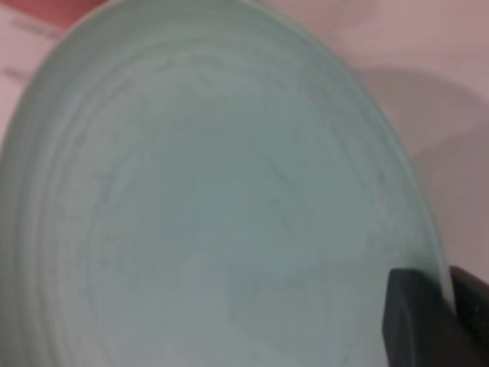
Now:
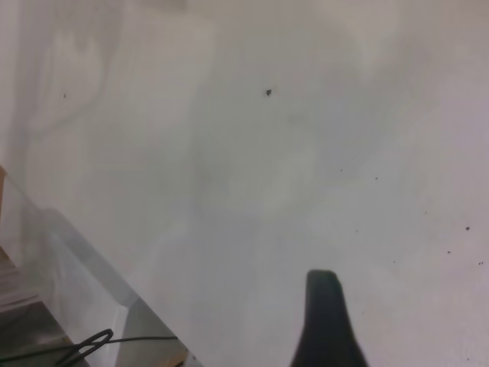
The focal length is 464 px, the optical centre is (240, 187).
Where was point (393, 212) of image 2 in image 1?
out of view
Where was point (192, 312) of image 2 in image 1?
out of view
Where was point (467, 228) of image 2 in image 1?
out of view
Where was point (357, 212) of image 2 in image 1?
out of view
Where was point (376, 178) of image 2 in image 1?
out of view
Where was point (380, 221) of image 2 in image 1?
out of view
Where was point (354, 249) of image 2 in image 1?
out of view
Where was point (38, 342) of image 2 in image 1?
out of view
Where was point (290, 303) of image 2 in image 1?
out of view
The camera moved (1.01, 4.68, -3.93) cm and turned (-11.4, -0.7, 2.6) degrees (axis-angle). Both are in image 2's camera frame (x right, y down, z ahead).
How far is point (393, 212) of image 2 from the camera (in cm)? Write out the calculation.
Same point in image 1: out of view, so can't triangulate
Depth ≈ 26.9 cm
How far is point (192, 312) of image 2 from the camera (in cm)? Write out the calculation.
Same point in image 1: out of view, so can't triangulate
Depth ≈ 40.1 cm
